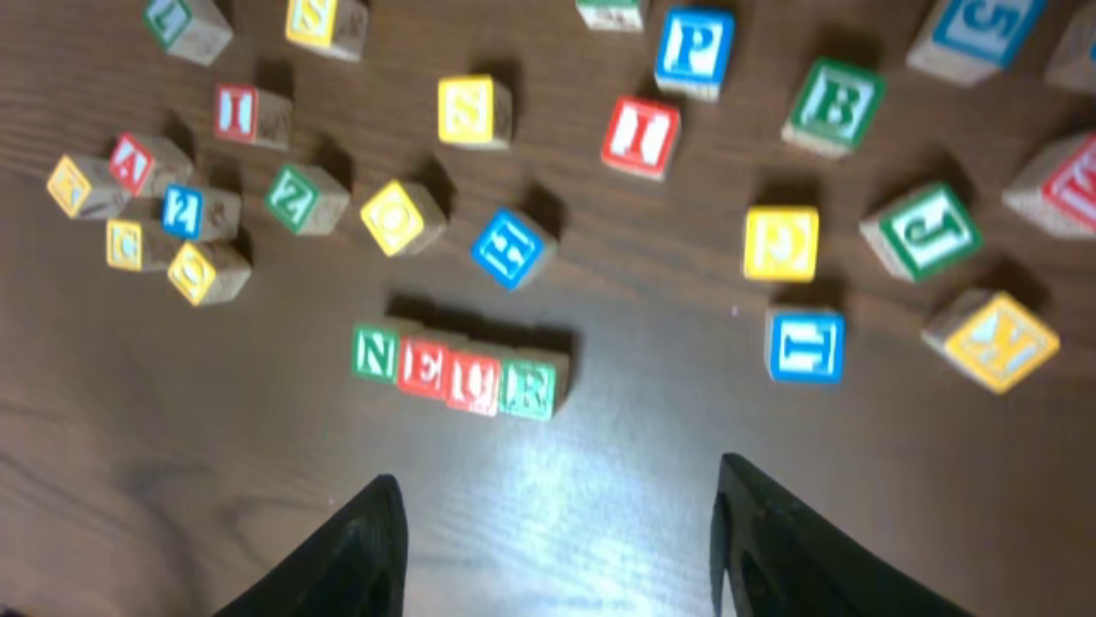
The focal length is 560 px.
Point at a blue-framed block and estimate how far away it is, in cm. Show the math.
Position in the image: (805, 333)
Opposite edges: (768, 347), (843, 347)
Span in pixels = 843 - 768 = 75 px
True span ≈ 3.2 cm
Distance = focal length × true span / span in pixels = 560 × 3.2 / 75 = 23.9 cm
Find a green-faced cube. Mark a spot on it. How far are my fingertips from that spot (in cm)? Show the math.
Where the fingertips would meet: at (541, 510), depth ≈ 9.5 cm
Green-faced cube: at (843, 93), depth ≈ 23.5 cm
Ahead = object depth - fingertip depth = 23.5 - 9.5 = 14.0 cm
Right of the fingertips ≈ 12.8 cm
Down from the fingertips ≈ -12.5 cm
Straight-line distance = √(ahead² + right² + down²) = √(14.0² + 12.8² + (-12.5)²) = 22.7 cm
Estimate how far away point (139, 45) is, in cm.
37.2
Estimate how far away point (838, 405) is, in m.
0.28
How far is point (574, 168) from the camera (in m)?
0.30
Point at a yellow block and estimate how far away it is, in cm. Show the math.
Position in the image: (781, 225)
Opposite edges: (780, 208), (780, 280)
Span in pixels = 280 - 208 = 72 px
True span ≈ 3.2 cm
Distance = focal length × true span / span in pixels = 560 × 3.2 / 72 = 24.9 cm
